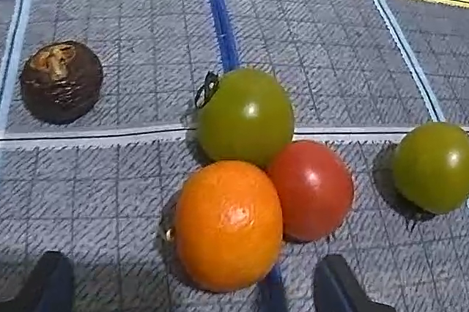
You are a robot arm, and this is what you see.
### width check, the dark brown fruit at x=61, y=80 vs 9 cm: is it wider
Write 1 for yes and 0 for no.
0

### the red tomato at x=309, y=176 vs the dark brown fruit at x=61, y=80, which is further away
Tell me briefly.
The dark brown fruit is the more distant one.

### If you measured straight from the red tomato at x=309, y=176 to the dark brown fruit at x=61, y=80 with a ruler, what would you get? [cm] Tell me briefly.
It comes to 9.9 cm.

